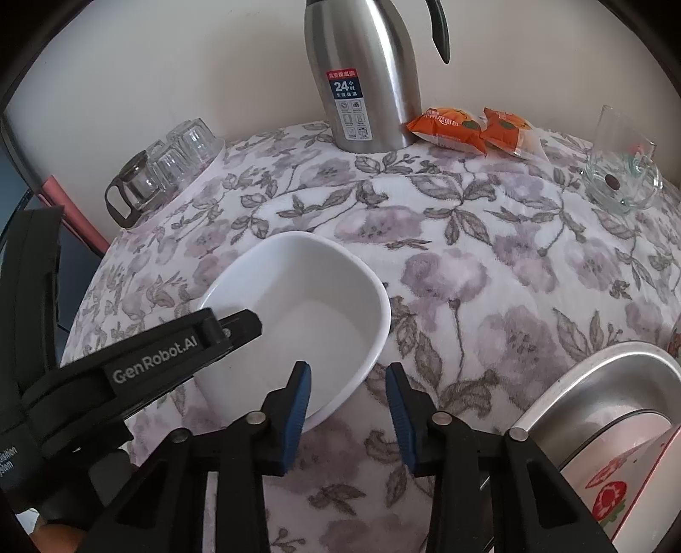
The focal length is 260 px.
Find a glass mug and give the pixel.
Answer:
(621,174)

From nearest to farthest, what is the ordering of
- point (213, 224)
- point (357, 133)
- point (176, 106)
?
1. point (357, 133)
2. point (213, 224)
3. point (176, 106)

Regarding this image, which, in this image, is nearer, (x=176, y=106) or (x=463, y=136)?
(x=463, y=136)

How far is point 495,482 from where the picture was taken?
5.1cm

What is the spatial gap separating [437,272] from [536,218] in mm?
124

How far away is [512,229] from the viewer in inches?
7.52

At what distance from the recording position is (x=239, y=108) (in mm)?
390

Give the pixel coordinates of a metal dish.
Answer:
(613,383)

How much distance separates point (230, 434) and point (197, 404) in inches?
6.04

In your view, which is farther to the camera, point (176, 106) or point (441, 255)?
point (176, 106)

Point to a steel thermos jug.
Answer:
[362,72]

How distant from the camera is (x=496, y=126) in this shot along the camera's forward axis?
217mm

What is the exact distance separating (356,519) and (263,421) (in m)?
0.114

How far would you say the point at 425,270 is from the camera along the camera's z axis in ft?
0.633

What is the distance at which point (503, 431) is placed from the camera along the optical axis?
12.6 cm

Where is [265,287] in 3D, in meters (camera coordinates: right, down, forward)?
(-0.056, -0.009, 0.178)

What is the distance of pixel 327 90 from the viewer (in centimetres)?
23.0

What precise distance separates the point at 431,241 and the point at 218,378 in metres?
0.185

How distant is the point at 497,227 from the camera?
0.195 m

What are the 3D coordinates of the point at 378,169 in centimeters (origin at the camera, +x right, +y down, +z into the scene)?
(3.8, -14.8, 26.9)
